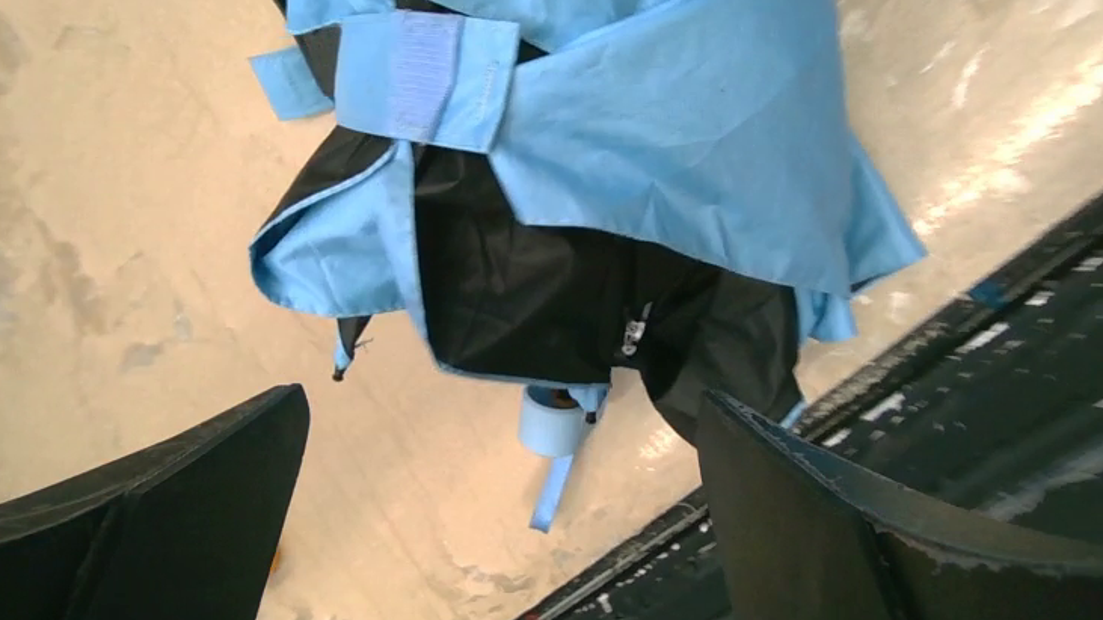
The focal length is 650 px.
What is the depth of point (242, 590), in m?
0.114
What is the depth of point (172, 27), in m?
0.319
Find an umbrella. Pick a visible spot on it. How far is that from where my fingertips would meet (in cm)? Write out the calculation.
Where the fingertips would meet: pixel (499, 400), depth ≈ 14.8 cm
Umbrella: pixel (587, 187), depth ≈ 15.8 cm
Ahead = object depth - fingertip depth = 15.8 - 14.8 = 1.0 cm
Right of the fingertips ≈ 2.1 cm
Down from the fingertips ≈ -5.0 cm
Straight-line distance = √(ahead² + right² + down²) = √(1.0² + 2.1² + (-5.0)²) = 5.5 cm
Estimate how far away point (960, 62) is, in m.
0.232
